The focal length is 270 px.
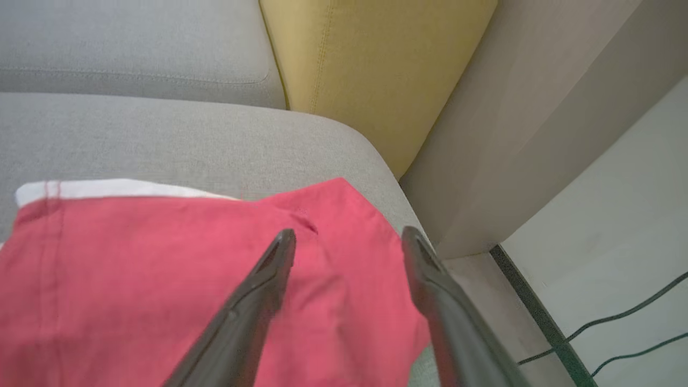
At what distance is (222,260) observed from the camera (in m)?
0.19

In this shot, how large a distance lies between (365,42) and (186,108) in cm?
28.0

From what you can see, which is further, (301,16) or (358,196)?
(301,16)

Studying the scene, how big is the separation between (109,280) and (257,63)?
19.60 inches

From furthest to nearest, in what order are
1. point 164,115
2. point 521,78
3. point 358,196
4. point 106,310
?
1. point 521,78
2. point 164,115
3. point 358,196
4. point 106,310

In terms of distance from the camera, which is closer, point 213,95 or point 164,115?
point 164,115

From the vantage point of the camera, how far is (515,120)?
44.1 cm

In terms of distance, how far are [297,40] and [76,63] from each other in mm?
344

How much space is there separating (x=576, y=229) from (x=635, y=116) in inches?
9.81

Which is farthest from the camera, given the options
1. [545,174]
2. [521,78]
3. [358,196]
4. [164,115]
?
[545,174]

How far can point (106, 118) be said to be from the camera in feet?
0.89

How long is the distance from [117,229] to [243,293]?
0.18 metres

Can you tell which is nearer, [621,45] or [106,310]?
[106,310]

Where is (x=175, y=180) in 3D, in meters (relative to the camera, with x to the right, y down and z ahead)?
(-0.150, -0.031, 0.234)

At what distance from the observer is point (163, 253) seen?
0.19 m

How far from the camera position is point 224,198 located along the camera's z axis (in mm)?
231

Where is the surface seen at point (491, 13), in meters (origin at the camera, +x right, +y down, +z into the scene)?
(0.244, -0.335, 0.427)

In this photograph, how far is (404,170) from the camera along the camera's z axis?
0.67m

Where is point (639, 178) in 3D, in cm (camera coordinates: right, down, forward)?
(55.3, -7.0, 47.1)

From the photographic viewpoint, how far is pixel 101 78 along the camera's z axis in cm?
38.0

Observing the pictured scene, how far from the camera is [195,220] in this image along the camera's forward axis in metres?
0.21

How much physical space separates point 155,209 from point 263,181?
96 mm

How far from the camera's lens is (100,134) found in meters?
0.25
